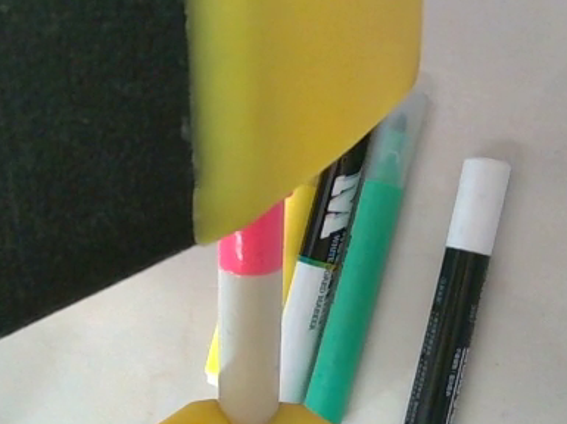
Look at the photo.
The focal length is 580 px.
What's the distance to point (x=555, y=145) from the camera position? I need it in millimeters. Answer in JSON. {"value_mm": 197}
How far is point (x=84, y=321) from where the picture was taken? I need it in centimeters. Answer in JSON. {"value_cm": 31.0}
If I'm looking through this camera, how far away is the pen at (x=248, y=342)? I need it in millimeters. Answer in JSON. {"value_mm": 80}
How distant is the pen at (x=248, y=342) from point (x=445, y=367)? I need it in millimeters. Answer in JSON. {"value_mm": 133}
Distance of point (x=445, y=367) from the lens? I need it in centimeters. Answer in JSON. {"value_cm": 19.4}
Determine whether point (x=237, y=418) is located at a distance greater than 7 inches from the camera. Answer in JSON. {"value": false}
